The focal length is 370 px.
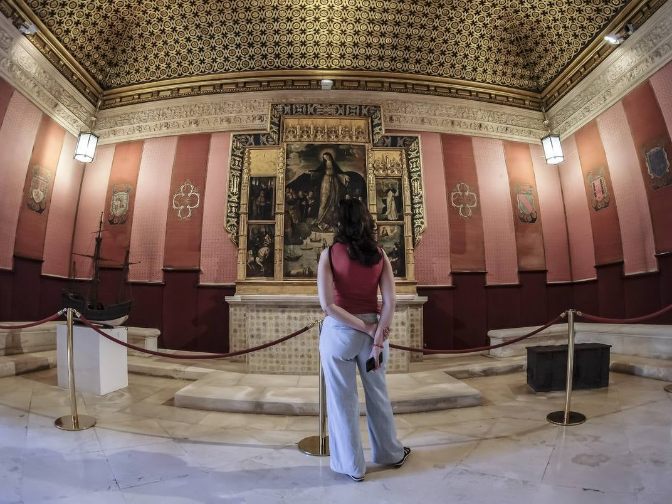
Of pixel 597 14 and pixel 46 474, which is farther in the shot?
pixel 597 14

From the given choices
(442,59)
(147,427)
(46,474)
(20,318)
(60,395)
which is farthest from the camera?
(442,59)

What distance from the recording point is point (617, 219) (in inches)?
281

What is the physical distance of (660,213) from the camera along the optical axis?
6.39m

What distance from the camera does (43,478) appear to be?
2.32 metres

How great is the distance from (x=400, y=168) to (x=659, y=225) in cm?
436

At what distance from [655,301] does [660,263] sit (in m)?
0.62

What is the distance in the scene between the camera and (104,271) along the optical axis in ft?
23.8

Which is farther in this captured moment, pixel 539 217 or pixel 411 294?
pixel 539 217

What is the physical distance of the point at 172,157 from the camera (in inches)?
301

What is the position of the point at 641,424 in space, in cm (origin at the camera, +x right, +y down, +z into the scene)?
(287, 163, 368)

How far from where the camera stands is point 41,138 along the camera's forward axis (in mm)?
6653

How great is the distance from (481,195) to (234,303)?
559 centimetres

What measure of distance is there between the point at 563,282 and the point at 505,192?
223cm

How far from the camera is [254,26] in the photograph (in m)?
6.92

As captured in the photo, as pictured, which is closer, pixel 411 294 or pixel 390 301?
pixel 390 301

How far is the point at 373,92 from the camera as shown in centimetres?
788

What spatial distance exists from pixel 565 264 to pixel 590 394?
400 centimetres

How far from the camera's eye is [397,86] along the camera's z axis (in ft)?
26.0

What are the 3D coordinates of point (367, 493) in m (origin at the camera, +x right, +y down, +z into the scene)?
(0.19, 1.49, 2.30)

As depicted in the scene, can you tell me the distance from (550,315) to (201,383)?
277 inches

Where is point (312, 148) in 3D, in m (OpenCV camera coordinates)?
(-0.50, -2.11, 7.51)

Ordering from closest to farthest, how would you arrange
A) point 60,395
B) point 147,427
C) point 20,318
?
point 147,427
point 60,395
point 20,318
